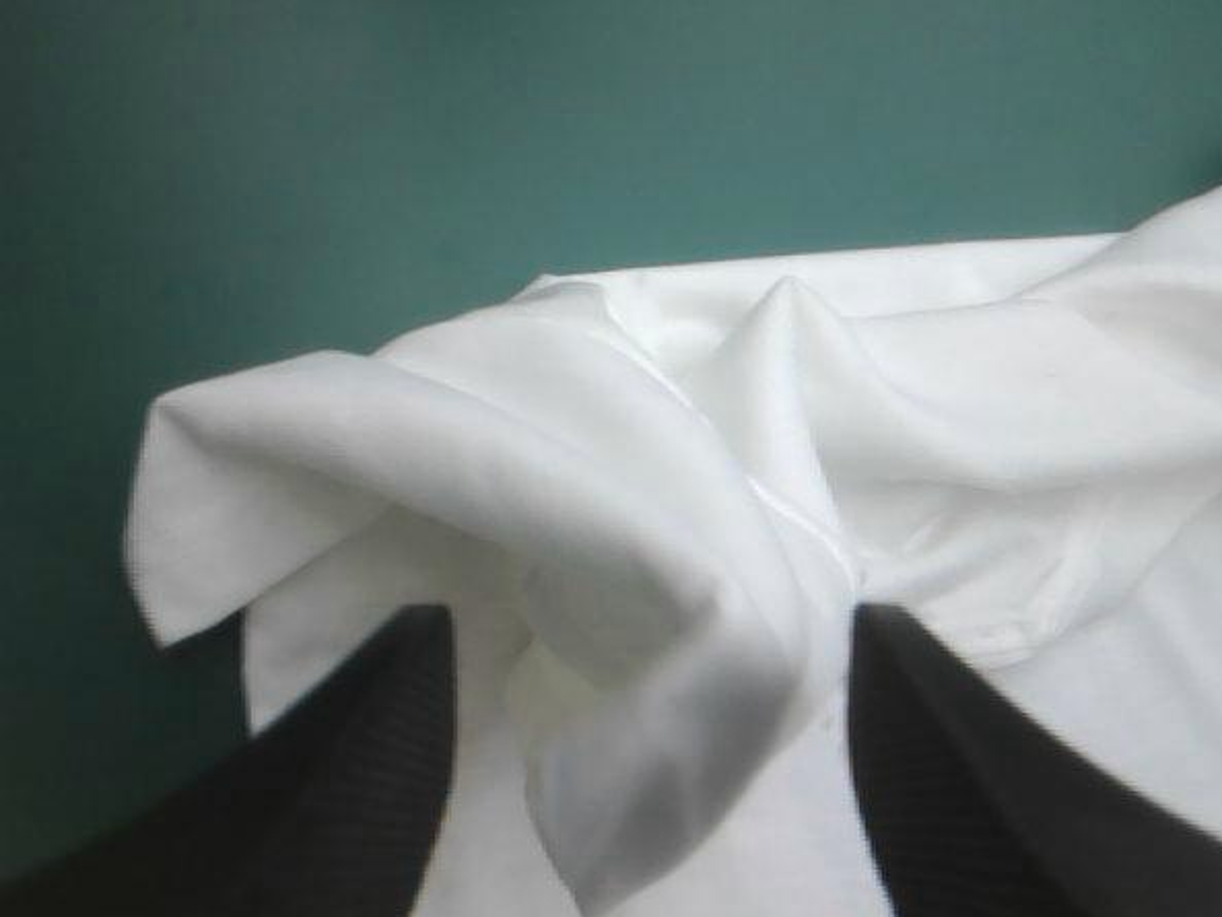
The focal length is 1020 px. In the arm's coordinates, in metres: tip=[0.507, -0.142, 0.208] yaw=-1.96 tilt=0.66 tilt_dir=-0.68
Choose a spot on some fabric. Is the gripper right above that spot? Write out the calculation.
Fabric: at (1056, 392)
Spot straight below the gripper: (545, 682)
Offset right in the picture ≈ 0.119 m
Offset up in the picture ≈ 0.065 m
Picture right, in the arm's axes = (cos(yaw), sin(yaw)) = (cos(-1.96), sin(-1.96)) = (-0.379, -0.925)
Picture up, in the arm's axes = (-sin(yaw), cos(yaw)) = (0.925, -0.379)
Move = offset right × picture right + offset up × picture up = 0.119 × (-0.379, -0.925) + 0.065 × (0.925, -0.379) = (0.015, -0.135) m
Goal = tip + move = (0.507, -0.142) + (0.015, -0.135) = (0.522, -0.277) m
Distance to move = √(0.015² + (-0.135)²) = 0.136 m
Lined up (within 0.02 m)? 0.136 ≥ 0.02, so no
